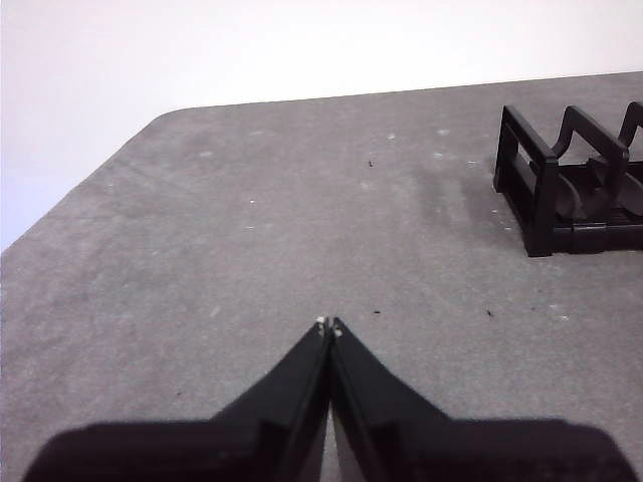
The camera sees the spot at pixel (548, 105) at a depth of 61.6 cm.
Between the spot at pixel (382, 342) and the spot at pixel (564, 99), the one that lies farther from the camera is the spot at pixel (564, 99).
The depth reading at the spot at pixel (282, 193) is 47.6 cm.
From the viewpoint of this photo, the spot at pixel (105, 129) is 78.9 cm away.
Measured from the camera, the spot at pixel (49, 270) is 39.4 cm away.
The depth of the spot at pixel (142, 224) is 44.7 cm.
